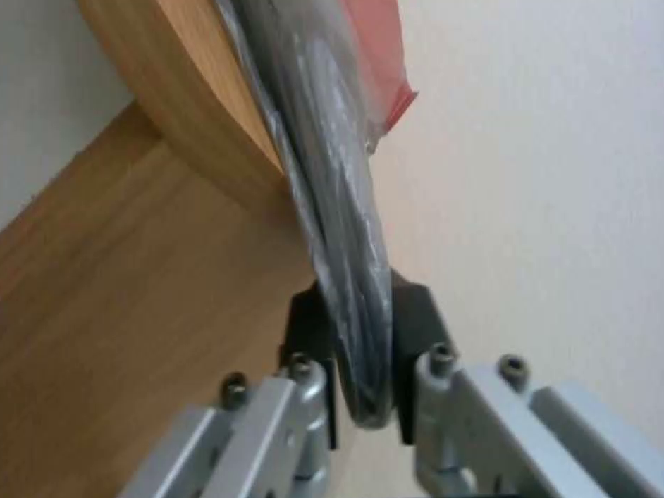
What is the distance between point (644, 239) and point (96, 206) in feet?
1.419

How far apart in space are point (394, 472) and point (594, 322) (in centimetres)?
22.6

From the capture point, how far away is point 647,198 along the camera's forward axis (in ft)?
1.090

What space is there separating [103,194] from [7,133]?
2.5 cm

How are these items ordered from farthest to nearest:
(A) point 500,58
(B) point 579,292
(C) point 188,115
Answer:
(A) point 500,58 > (B) point 579,292 > (C) point 188,115

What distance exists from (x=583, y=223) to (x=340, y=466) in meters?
0.314

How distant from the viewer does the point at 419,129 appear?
0.411 m

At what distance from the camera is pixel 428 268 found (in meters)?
0.382

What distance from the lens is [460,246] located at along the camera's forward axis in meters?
0.376

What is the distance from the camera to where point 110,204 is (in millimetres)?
92

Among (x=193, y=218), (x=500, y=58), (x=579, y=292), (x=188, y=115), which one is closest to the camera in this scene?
(x=188, y=115)

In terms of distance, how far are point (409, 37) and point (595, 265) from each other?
283 millimetres

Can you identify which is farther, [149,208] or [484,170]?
[484,170]

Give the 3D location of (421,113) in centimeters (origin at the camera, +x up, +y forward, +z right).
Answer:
(12.2, 41.3, 10.7)

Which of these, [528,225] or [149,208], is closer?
[149,208]

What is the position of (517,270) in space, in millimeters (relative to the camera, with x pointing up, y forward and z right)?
(-17, 355, 192)

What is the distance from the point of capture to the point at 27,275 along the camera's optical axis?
3.77 inches

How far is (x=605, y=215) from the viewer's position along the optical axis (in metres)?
0.340

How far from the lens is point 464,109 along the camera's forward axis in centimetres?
39.9

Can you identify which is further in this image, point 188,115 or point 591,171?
point 591,171

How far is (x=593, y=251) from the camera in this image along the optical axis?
33.8 cm

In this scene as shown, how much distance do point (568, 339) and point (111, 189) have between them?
38.5cm

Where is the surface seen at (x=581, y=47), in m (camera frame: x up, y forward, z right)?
(0.164, 0.372, 0.270)
